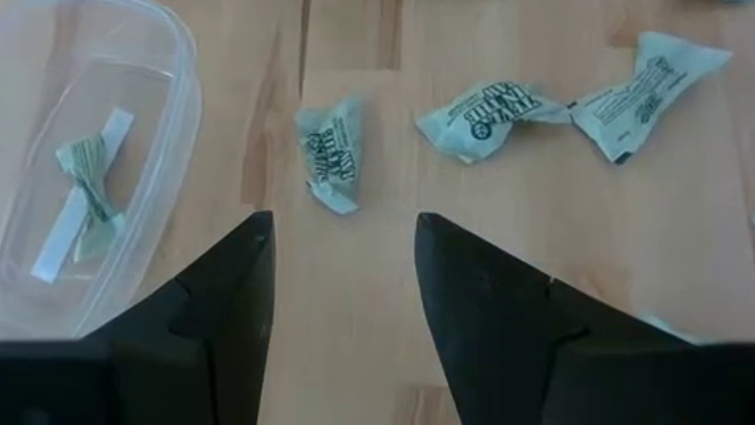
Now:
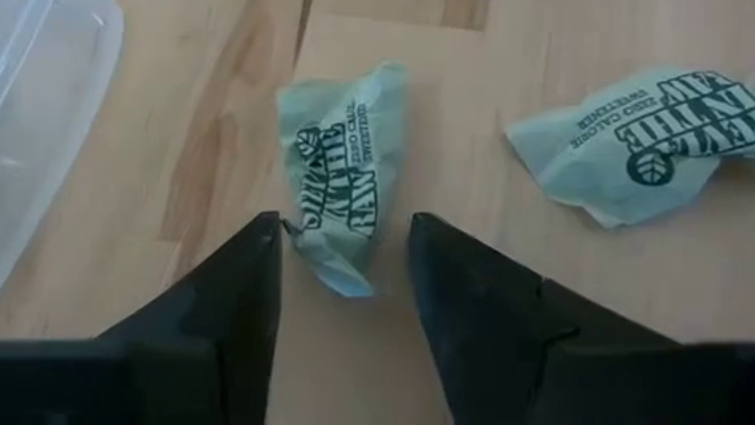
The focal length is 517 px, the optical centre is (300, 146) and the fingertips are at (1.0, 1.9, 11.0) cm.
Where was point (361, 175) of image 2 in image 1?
[344, 154]
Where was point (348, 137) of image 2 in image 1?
[335, 135]
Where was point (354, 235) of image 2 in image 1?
[345, 182]
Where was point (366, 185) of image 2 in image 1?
[347, 158]
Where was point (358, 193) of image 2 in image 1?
[344, 162]
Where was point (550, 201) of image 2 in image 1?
[442, 154]
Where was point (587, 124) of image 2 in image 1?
[451, 114]
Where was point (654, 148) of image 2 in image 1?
[480, 121]
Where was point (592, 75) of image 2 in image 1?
[455, 88]
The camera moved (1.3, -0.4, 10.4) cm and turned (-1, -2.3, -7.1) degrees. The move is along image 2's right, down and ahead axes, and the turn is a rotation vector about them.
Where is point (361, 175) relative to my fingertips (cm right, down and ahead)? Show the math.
In image 1: (344, 154)
Lens distortion: small
Corrected for the turn = (344, 154) rotated by (1, 2.3, 7.1) degrees = (364, 152)
Shift in y = 152 - 175 = -23 px
Pixels from centre = 152 - 146 = 6 px
Depth = (focal length * move down - pixels from centre * move ahead) / shift = (517 * (-0.4) - 6 * 10.4) / (-23) = (-206.8 - 62.4) / (-23) = -269.2 / (-23) = 11.7 cm
Right of the camera = (x - centre x) * depth / focal length = (361 - 300) * 11.7 / 517 = 1.4 cm
Down from the camera = (y - centre y) * depth / focal length = (175 - 146) * 11.7 / 517 = 0.7 cm
From the fingertips = (right, down, depth) - fingertips = (1.4, 0.7, 11.7) - (1.0, 1.9, 11.0) = (0.4, -1.2, 0.7) cm
Between the fingers? maybe
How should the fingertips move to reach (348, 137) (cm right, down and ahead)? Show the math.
In image 1: (335, 135)
Lens distortion: small, but the parallax is too slight for a reliable depth
Depth ~ 11.2 cm
Right of the camera = (x - centre x) * depth / focal length = (348 - 300) * 11.2 / 517 = 1.0 cm
Down from the camera = (y - centre y) * depth / focal length = (137 - 146) * 11.2 / 517 = -0.2 cm
From the fingertips = (right, down, depth) - fingertips = (1.0, -0.2, 11.2) - (1.0, 1.9, 11.0) = (0.0, -2.1, 0.2) cm
Between the fingers? no
